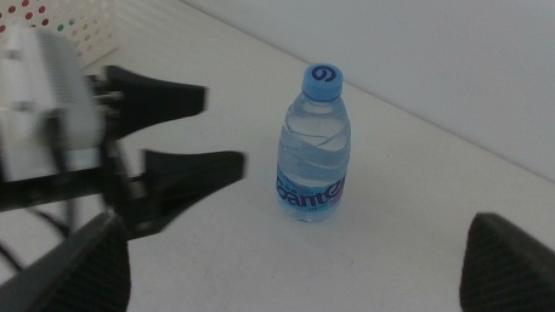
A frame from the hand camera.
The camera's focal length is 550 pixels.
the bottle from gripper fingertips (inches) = 13.1
